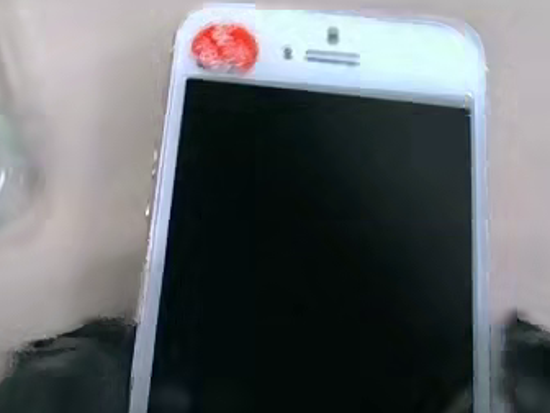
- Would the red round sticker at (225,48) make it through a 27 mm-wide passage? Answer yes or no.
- yes
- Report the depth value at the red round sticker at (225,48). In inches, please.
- 4.3 in
